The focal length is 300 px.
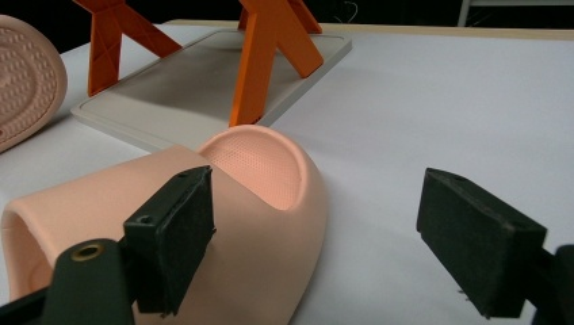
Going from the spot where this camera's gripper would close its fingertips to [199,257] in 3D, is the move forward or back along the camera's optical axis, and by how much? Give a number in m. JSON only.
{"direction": "back", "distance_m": 0.031}

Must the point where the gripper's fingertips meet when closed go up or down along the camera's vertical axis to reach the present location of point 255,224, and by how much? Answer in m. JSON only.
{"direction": "down", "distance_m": 0.018}

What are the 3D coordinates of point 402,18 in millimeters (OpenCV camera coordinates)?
(586, -728, 1477)

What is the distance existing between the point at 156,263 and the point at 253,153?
12.7cm

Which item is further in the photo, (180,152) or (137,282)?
(180,152)

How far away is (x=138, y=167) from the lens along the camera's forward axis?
0.12 metres

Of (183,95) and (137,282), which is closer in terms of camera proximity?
(137,282)

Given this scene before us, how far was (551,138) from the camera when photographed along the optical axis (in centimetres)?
19.3

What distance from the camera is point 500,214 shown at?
0.214ft

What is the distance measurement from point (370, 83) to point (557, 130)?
0.479 feet

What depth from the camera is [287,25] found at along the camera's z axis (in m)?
0.24

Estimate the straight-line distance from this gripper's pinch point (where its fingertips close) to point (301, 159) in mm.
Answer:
46

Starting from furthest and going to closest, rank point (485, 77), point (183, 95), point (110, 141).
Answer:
point (183, 95)
point (110, 141)
point (485, 77)

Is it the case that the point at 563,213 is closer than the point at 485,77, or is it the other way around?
the point at 563,213

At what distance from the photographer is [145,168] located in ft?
0.40

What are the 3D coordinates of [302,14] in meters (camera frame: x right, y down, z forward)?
(0.020, -0.188, 0.373)

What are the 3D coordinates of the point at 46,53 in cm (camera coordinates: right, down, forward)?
(-25.2, -11.5, 30.7)

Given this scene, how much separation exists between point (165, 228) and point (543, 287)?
3.10 inches

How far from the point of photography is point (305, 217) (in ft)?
0.45

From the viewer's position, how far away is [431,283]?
0.450 feet

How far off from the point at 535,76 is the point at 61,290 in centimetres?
33.6

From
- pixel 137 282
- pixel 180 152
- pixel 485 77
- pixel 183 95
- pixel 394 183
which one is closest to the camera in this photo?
pixel 137 282

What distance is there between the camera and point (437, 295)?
0.435ft

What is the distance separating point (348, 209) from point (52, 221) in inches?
5.54

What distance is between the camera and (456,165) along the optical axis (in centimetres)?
18.9

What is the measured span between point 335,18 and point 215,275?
1957 mm

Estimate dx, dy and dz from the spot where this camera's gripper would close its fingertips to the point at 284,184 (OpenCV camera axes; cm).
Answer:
(-1.0, 0.6, 5.8)
